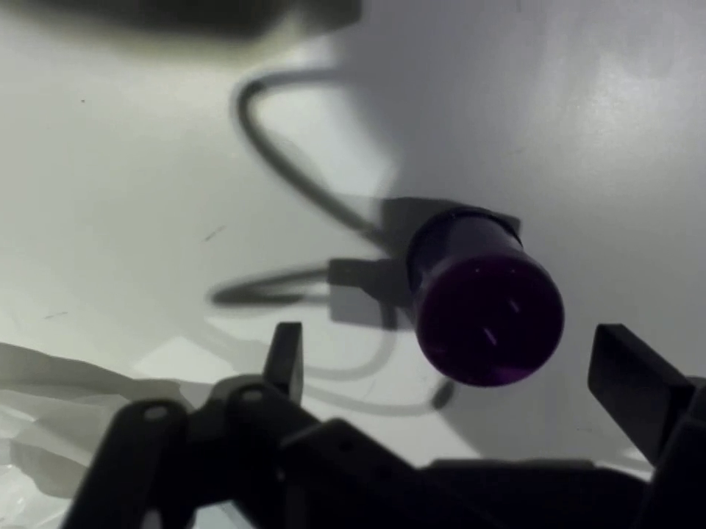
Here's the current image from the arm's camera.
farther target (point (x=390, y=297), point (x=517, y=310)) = point (x=390, y=297)
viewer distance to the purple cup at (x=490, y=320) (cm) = 16.1
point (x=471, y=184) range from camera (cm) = 20.7
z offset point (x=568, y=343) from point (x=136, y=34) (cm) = 4.3
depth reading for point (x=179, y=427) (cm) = 10.3
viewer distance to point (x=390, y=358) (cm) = 23.9
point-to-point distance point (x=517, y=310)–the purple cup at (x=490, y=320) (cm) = 0.8
